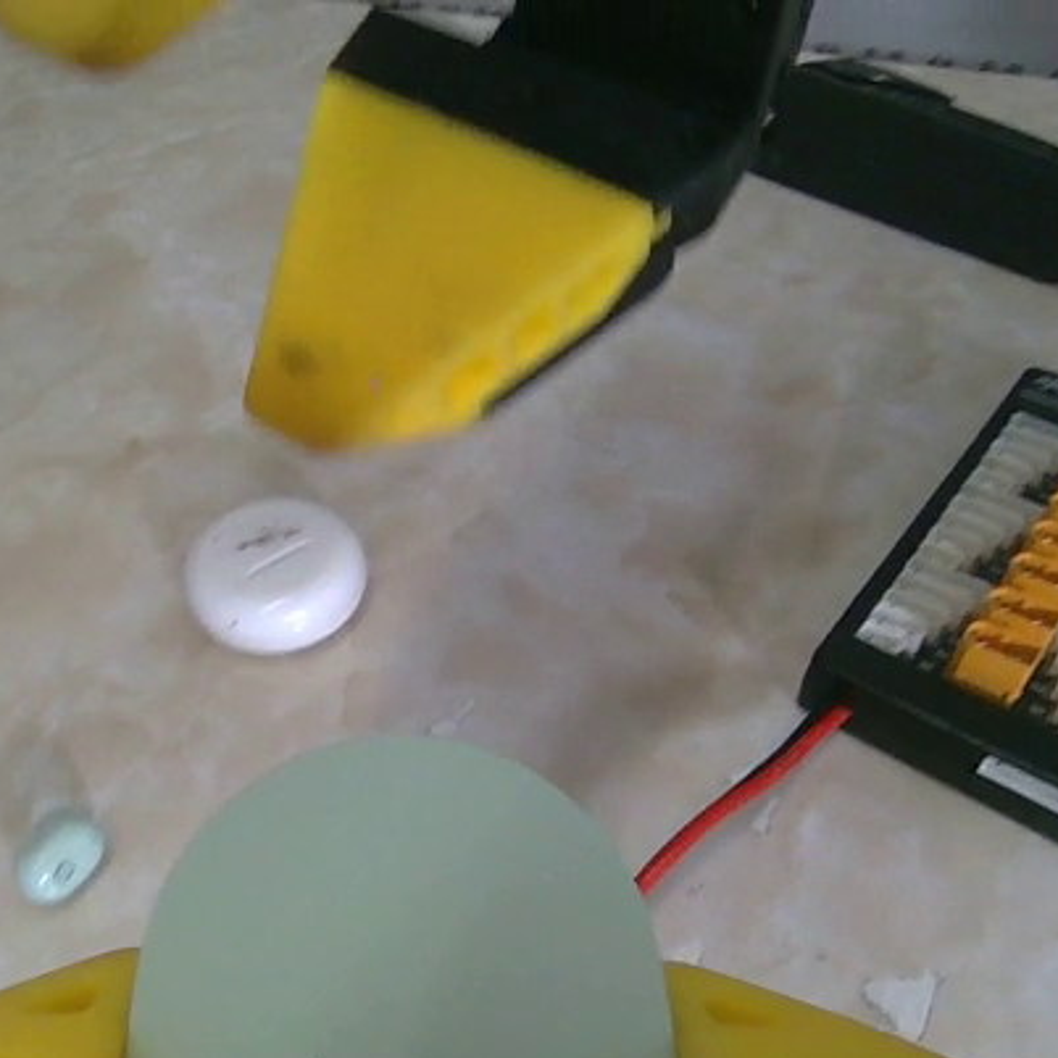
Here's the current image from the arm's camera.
Sliding the pale green earbud over to the white case at 275,572 would move it in the image in this vertical direction: up.
The depth of the pale green charging case at 388,1025 relative to the pale green earbud, from the camera's perspective: closer.
In this photo, the way the pale green earbud must go, left or right, to reach the pale green charging case at 388,1025 is right.
